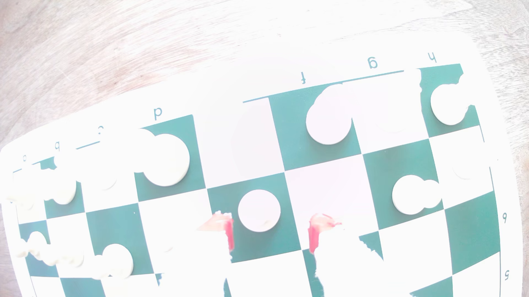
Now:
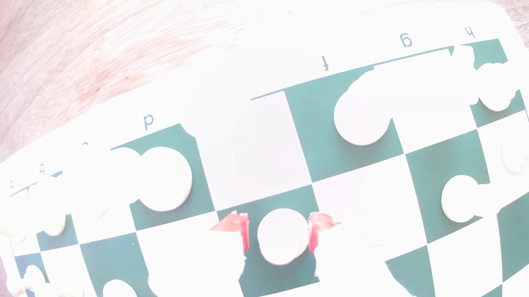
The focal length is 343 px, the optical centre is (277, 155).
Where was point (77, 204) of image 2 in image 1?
[87, 176]
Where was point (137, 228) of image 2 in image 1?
[139, 199]
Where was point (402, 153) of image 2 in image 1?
[360, 153]
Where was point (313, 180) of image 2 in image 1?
[286, 169]
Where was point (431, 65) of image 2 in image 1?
[392, 83]
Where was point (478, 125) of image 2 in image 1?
[430, 136]
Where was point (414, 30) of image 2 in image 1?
[381, 54]
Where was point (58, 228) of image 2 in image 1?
[67, 198]
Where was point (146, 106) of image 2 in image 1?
[157, 99]
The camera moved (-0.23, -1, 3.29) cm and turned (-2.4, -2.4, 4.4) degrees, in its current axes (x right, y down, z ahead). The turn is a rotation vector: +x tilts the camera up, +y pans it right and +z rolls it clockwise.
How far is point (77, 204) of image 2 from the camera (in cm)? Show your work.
In image 1: (87, 176)
Lens distortion: too large to triangulate
Depth by eye: about 13.2 cm
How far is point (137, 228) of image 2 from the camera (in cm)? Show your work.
In image 1: (139, 199)
Lens distortion: too large to triangulate
Depth by eye: about 12.8 cm
